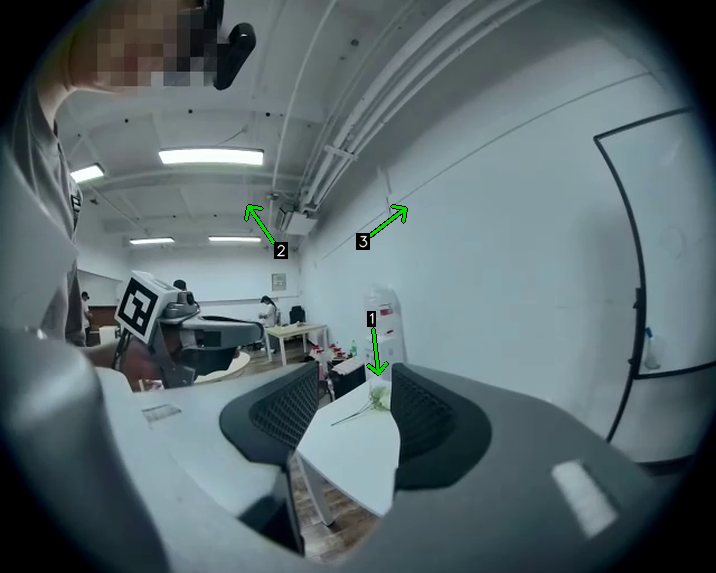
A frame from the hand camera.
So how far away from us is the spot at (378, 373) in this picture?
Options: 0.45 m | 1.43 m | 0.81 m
1.43 m
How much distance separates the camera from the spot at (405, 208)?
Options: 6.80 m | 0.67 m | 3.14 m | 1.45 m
1.45 m
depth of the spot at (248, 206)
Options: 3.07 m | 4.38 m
3.07 m
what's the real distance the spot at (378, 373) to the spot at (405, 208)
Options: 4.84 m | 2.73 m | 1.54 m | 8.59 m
1.54 m
